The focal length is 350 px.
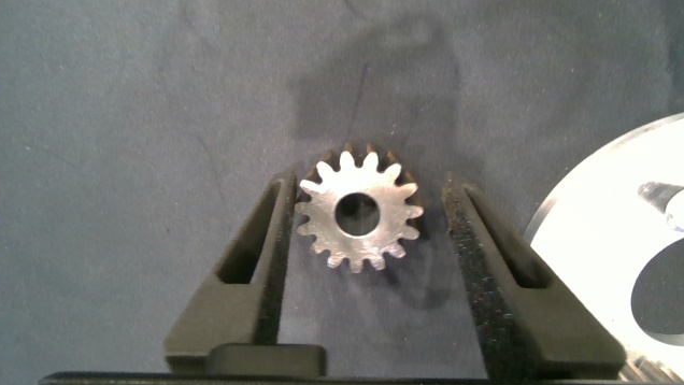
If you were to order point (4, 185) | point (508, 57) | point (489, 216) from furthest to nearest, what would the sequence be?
point (4, 185), point (508, 57), point (489, 216)

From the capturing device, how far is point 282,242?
9.6 centimetres

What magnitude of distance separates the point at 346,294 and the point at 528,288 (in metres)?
0.09

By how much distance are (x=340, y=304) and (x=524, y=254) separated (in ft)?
0.28

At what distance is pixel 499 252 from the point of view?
9.2 centimetres

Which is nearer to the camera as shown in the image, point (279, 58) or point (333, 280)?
point (279, 58)

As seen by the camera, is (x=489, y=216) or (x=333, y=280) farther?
(x=333, y=280)

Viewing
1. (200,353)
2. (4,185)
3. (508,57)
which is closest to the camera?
(200,353)

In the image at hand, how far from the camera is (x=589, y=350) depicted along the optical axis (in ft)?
0.21

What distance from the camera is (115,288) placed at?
156mm

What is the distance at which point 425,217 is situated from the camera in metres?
0.14

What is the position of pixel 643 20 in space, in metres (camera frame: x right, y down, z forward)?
(0.101, -0.058, 0.117)

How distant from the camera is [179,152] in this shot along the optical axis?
0.14 m

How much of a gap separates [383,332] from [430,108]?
0.10 m

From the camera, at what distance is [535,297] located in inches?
2.98

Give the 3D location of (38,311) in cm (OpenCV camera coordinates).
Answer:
(-14.2, 5.6, 16.2)

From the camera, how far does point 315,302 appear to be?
6.00 inches

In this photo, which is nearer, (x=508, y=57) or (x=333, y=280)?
(x=508, y=57)

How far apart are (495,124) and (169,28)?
4.85 inches

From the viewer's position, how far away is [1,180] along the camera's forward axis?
0.14 metres

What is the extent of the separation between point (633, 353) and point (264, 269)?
0.521ft

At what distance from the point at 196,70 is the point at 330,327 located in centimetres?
11.9

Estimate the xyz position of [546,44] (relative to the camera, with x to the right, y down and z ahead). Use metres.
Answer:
(0.071, -0.051, 0.120)
